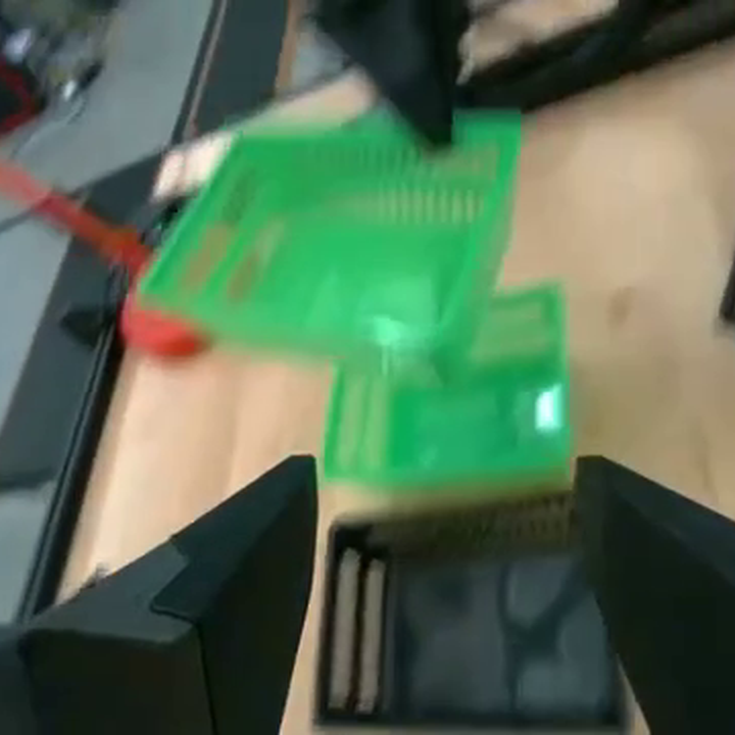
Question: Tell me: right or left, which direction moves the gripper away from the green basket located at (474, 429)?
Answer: left

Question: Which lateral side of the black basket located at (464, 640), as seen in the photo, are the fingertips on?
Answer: left

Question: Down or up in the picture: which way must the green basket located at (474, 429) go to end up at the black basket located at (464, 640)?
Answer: down

